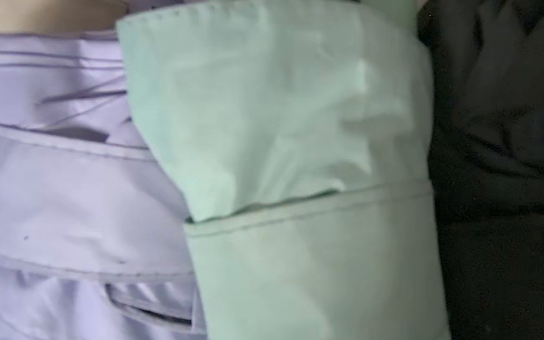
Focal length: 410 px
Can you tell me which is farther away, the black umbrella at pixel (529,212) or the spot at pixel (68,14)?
spot at pixel (68,14)
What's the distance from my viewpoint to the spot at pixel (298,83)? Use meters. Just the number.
0.066
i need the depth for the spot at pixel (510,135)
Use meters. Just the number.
0.073
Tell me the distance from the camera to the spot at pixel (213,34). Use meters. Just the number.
0.071
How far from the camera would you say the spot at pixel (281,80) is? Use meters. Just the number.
0.067
